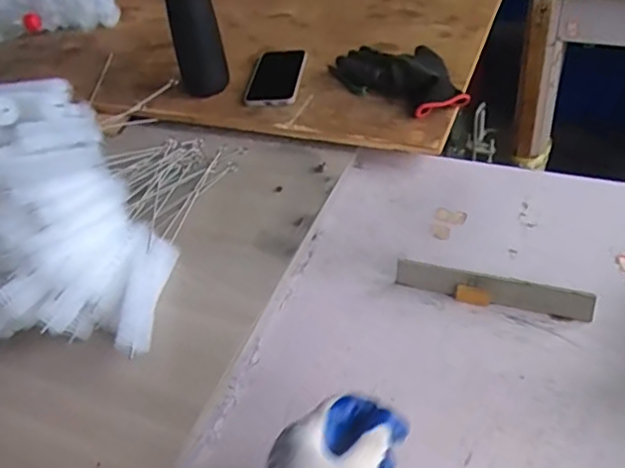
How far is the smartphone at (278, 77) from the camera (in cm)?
93.3
